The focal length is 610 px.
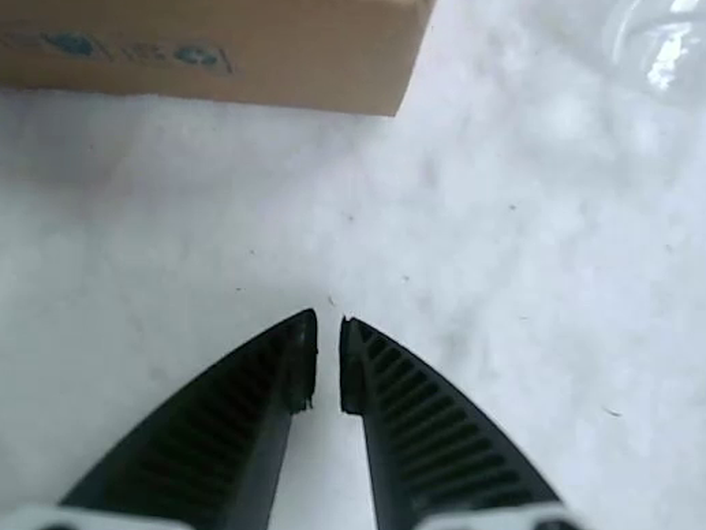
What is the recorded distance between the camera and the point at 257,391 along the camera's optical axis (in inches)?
4.32

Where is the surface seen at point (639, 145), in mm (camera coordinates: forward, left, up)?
(148, -69, 29)

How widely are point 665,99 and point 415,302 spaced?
0.08m

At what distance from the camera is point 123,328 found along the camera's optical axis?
146mm

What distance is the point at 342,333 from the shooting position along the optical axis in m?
0.13

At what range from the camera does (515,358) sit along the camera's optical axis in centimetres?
14.4

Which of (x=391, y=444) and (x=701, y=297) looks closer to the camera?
(x=391, y=444)

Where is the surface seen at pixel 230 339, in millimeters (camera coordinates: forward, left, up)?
(146, 29, -18)

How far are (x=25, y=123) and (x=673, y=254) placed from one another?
0.16 m

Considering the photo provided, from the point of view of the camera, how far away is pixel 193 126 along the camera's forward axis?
150 mm

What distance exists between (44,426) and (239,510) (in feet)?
0.26

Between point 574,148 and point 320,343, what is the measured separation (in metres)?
0.08

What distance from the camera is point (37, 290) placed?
147 millimetres

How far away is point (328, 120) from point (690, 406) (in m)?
0.11

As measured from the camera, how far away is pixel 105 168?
14.9 cm

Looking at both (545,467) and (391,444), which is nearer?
(391,444)

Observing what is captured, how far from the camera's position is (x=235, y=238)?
0.15 m

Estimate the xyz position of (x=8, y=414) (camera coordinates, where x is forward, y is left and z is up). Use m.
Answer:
(0.144, 0.080, -0.035)

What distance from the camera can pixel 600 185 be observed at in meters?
0.15

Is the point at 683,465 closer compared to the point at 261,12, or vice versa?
the point at 261,12

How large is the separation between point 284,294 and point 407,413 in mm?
53
